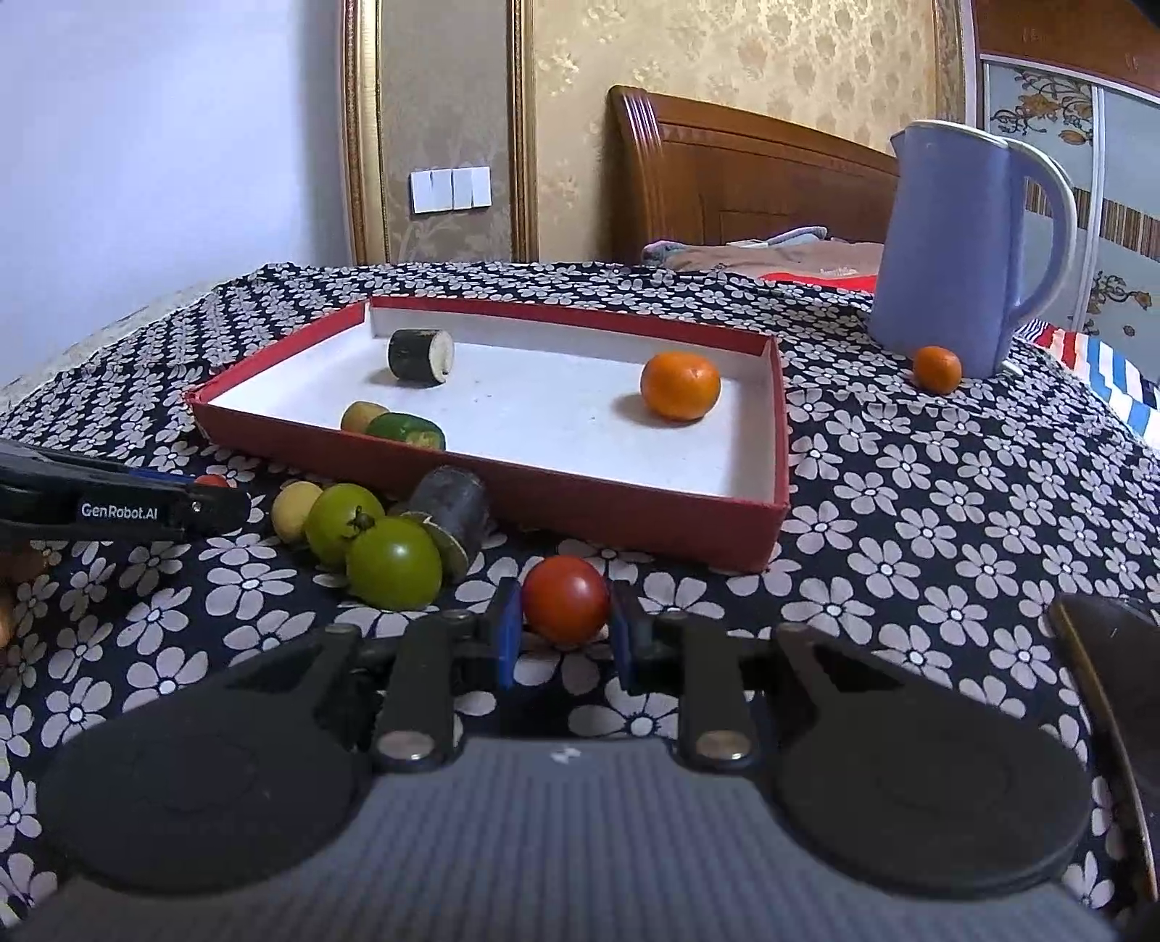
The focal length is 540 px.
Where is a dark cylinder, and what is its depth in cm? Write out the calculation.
Position in the image: (450, 513)
Edges: (421, 479), (479, 548)
Size in the image = √((479 - 421)² + (548 - 479)²) = 90 px
Physical size ≈ 3.5 cm
Distance = focal length · physical size / size in the image = 540 · 3.5 / 90 = 21.0 cm
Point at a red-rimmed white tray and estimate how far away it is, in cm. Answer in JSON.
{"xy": [754, 536], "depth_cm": 19.0}
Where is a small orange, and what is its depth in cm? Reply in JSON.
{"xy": [937, 367], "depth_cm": 34.6}
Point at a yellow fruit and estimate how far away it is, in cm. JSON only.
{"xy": [295, 511], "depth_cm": 21.3}
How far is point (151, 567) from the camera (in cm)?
18.6
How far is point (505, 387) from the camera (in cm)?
34.0
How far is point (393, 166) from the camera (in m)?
0.948
